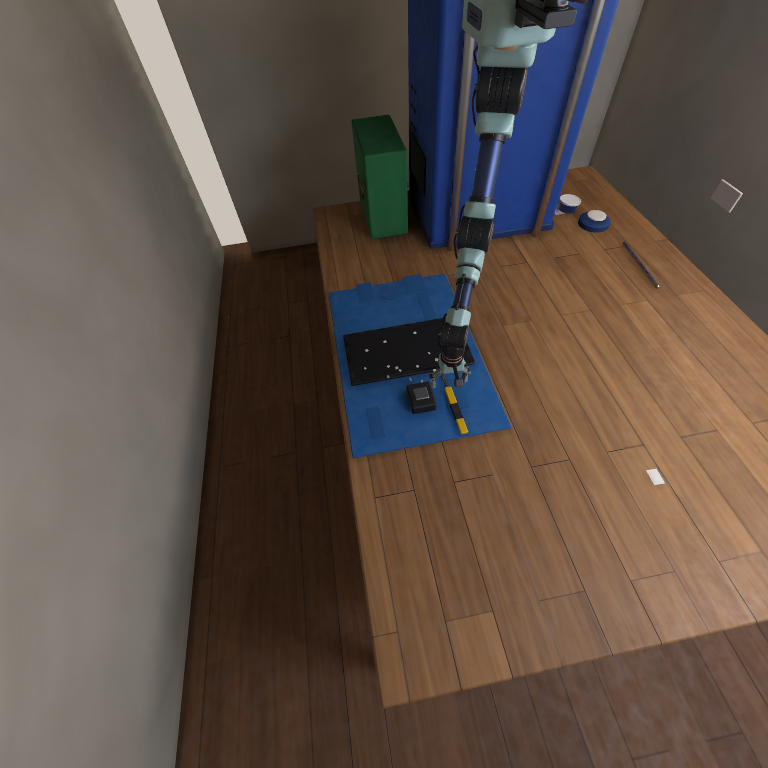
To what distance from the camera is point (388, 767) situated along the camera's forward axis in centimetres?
145.1

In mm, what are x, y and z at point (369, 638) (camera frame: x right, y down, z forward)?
(-61, 1066, 1689)

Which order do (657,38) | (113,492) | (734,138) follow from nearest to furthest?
1. (113,492)
2. (734,138)
3. (657,38)

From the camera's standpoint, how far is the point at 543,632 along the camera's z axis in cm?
104.5

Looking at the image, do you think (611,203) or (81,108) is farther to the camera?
(611,203)

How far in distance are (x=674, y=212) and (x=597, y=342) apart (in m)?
1.624

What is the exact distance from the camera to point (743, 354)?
5.036ft

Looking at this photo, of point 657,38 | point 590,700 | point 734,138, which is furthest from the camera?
point 657,38

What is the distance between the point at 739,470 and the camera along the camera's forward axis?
4.163ft

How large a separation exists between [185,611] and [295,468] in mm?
779

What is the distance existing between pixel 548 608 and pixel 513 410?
0.626 m

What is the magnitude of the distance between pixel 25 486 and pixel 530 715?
1840 millimetres

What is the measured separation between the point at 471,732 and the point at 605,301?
1.784 meters

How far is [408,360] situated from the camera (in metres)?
1.581

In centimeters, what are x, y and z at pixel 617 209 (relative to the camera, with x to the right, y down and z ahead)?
(124.4, -92.9, 214.8)

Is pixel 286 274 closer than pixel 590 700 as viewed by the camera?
No

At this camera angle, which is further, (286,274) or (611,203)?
(286,274)

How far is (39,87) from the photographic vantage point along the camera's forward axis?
140.5 cm

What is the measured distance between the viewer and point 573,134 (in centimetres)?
170.9

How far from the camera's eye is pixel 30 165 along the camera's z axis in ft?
4.242

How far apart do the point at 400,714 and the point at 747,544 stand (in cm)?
131.8

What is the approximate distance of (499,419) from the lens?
1.419 meters

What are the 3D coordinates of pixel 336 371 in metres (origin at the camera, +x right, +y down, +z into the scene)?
(-0.189, -0.050, 1.601)
